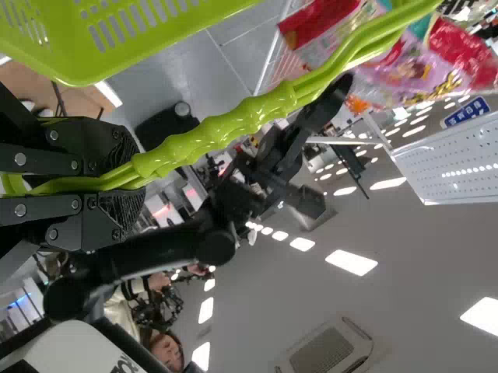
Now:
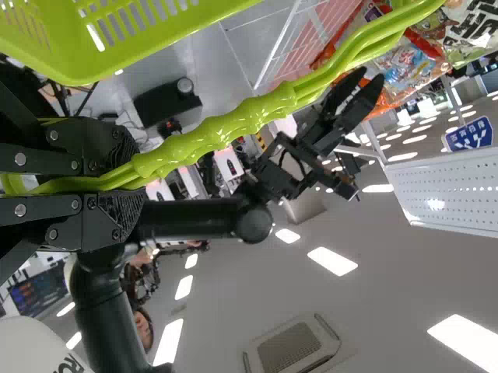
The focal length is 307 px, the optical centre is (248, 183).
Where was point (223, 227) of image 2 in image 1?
moved
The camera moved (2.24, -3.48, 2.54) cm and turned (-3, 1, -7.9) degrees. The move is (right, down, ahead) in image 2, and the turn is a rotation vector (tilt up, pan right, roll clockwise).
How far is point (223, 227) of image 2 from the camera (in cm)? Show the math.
Match in image 1: it moved, so can't triangulate
Estimated depth ~ 53.0 cm
